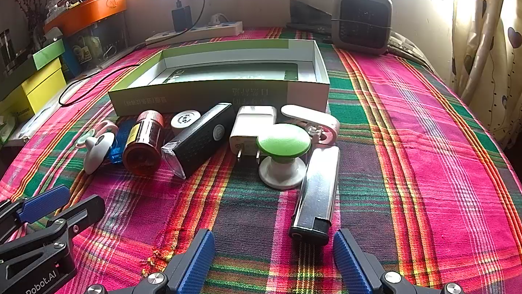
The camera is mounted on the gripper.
Placing a thin print of this photo face up on a lightbox and looking down, which side would the red-capped bottle seen at (x=143, y=143) appear on: left or right?
A: right
B: left
B

To place a cup beside the green-topped knob on the side away from the white panda-faced dome, should it go left or right of the green-topped knob in the image?
A: right
B: left
A

Seen from behind a backlit sign showing this photo, does the white panda-faced dome appear to the left or right of the silver bar?
A: right
B: left
A

If this photo were printed on thin paper and held up to a light, would the red-capped bottle seen at (x=143, y=143) look to the left or right of the silver bar when seen from the front?
A: left
B: right
A

